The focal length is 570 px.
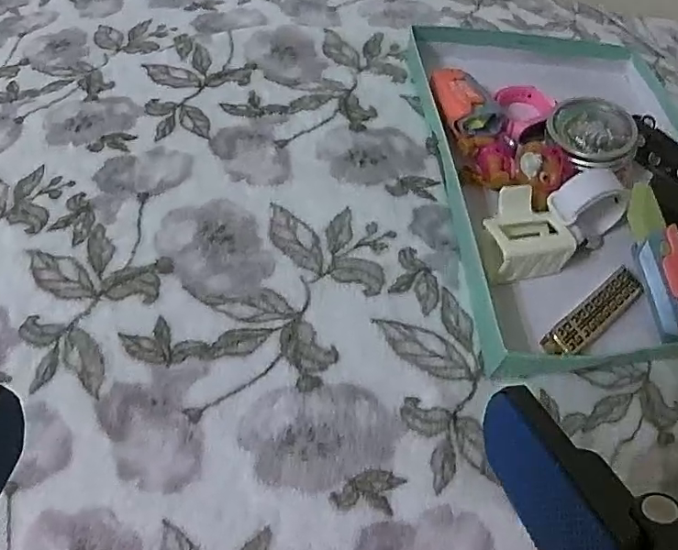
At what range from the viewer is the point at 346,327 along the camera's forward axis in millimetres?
308

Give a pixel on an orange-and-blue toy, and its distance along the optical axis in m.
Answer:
(673, 284), 0.305 m

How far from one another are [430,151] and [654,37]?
38.9 centimetres

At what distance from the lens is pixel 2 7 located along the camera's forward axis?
0.478 m

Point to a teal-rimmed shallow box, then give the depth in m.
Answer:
[454,188], 0.338 m

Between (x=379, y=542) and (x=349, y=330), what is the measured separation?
0.115 metres

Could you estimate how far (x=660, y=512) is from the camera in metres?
0.074

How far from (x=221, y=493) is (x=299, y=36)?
36.7 cm

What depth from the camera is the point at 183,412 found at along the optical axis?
27.1cm

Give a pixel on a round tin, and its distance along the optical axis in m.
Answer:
(590, 132), 0.363 m

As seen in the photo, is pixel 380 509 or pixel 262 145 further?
pixel 262 145

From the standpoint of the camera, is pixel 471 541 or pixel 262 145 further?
pixel 262 145

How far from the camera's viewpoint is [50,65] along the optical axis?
1.377 feet

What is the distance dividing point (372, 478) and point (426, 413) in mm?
44

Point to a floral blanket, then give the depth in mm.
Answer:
(70,244), 320 mm

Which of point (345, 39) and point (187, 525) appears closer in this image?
point (187, 525)

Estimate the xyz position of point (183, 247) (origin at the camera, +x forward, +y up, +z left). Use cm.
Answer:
(32.6, 1.6, 9.2)

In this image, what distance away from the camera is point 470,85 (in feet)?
1.288

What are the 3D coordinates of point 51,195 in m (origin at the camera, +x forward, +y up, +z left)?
(0.339, 0.052, 0.190)

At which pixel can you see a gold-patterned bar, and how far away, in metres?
[592, 313], 0.305 metres

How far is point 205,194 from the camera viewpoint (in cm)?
35.2

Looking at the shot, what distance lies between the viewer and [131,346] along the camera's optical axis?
28.8 centimetres
